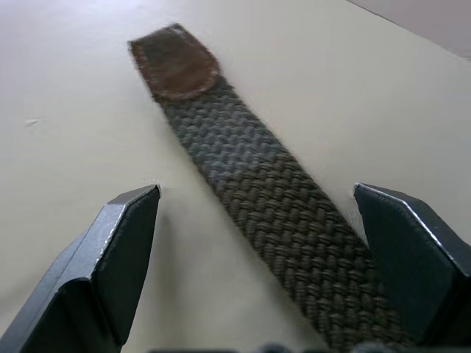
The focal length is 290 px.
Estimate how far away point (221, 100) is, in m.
0.115
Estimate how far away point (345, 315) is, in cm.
7.7
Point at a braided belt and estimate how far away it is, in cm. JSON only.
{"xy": [257, 192], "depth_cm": 9.3}
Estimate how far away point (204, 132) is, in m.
0.106
